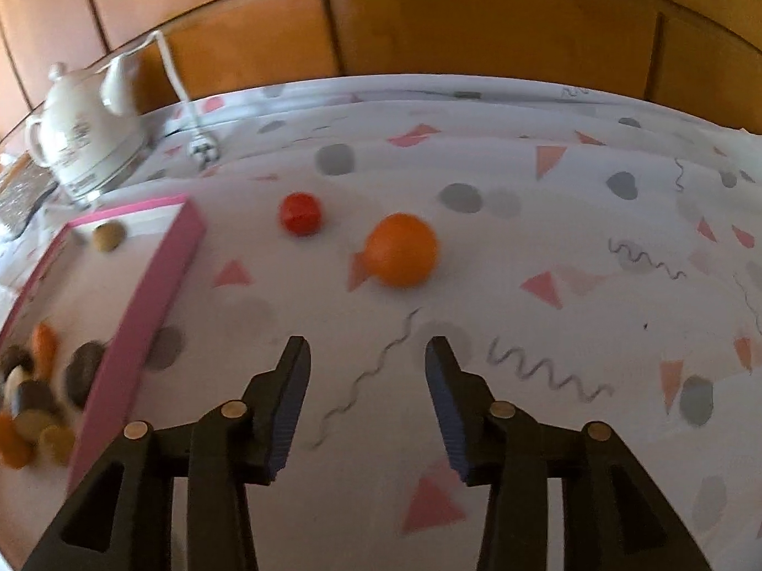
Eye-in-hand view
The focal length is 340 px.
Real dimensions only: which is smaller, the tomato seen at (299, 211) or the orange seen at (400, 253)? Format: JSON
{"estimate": "tomato"}
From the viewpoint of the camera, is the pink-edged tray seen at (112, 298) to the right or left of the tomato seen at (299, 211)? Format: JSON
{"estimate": "left"}
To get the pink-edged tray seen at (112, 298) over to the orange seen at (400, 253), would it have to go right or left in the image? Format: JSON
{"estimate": "right"}
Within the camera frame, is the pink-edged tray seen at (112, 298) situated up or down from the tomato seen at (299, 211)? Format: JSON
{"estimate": "down"}
